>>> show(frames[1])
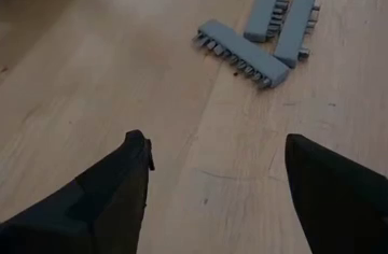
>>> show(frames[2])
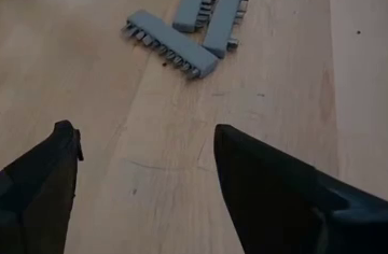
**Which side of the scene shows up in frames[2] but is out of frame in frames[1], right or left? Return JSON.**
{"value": "right"}

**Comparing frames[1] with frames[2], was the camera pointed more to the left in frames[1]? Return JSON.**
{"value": "yes"}

